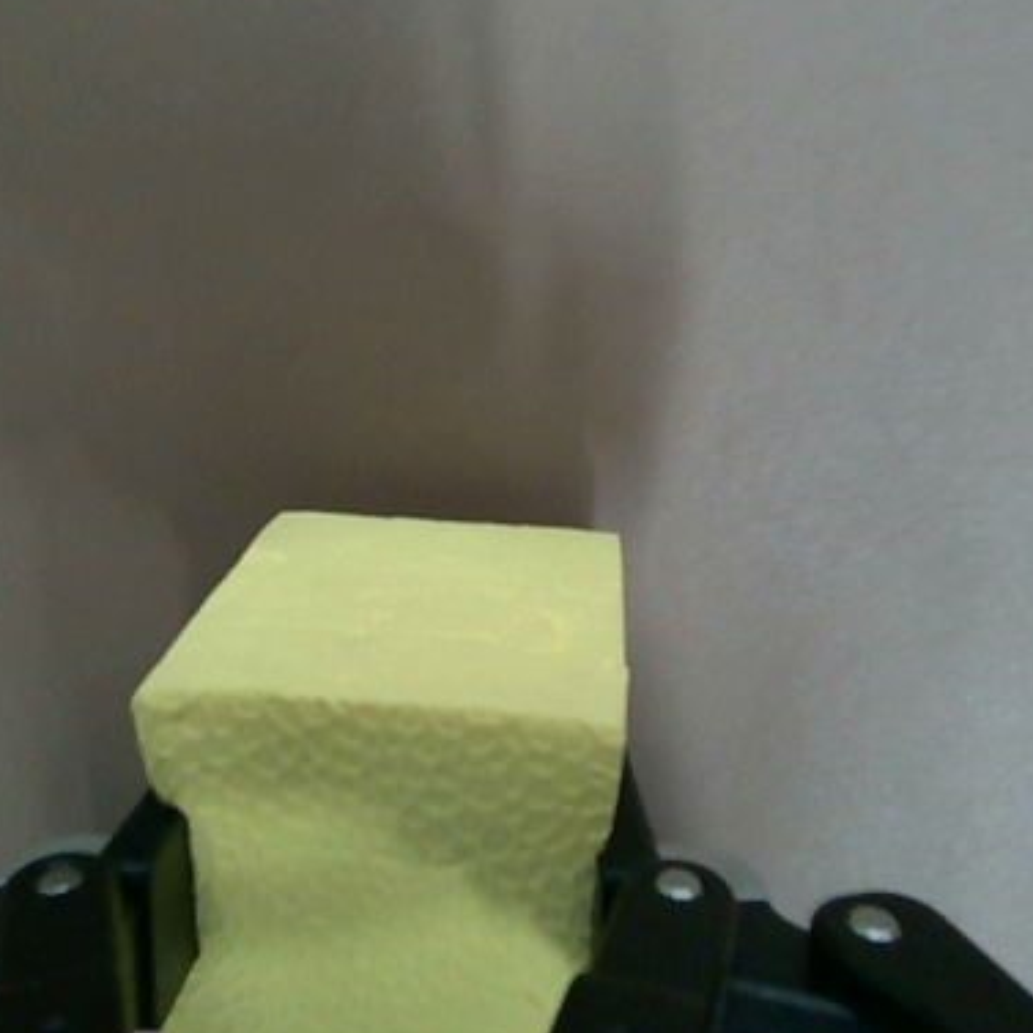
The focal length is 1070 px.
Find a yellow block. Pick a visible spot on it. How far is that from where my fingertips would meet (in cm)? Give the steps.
Where the fingertips would meet: pixel (405, 824), depth ≈ 16.4 cm
Yellow block: pixel (382, 727), depth ≈ 11.9 cm
Forward = object depth − fingertip depth = 11.9 − 16.4 = -4.5 cm
Right of the fingertips ≈ 0.0 cm
Down from the fingertips ≈ -2.8 cm
Straight-line distance = √(forward² + right² + down²) = √((-4.5)² + 0.0² + (-2.8)²) = 5.3 cm
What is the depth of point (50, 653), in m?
0.21
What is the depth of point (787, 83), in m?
0.17
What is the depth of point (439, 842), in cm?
12.2
